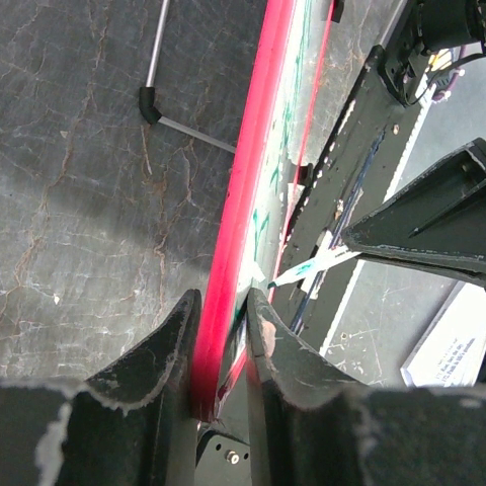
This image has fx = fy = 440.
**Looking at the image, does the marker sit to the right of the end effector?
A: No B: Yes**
B: Yes

